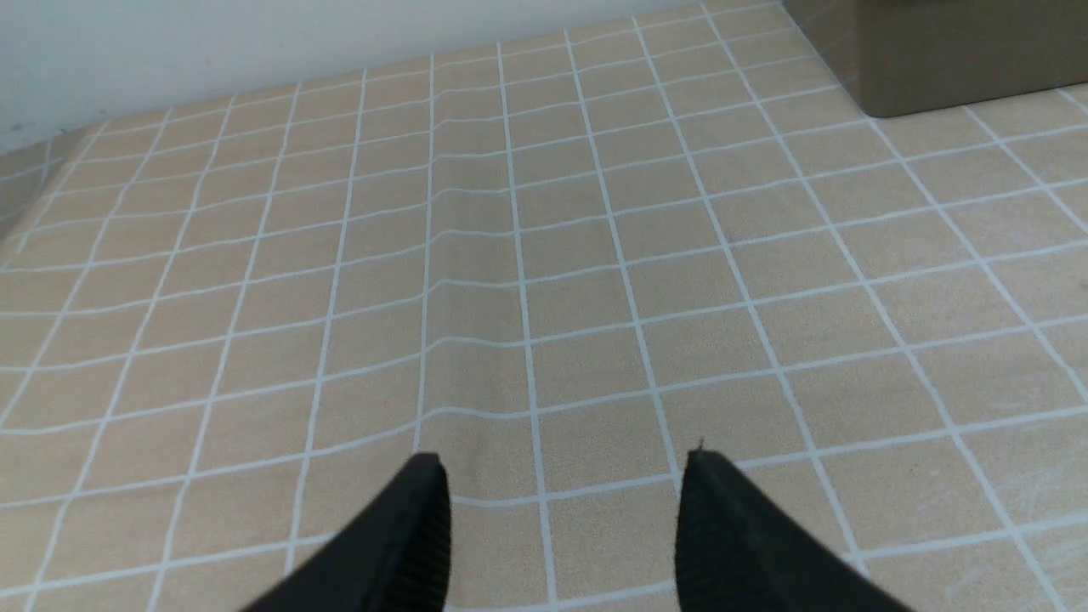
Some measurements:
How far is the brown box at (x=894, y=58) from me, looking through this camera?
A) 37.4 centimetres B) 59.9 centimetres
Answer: A
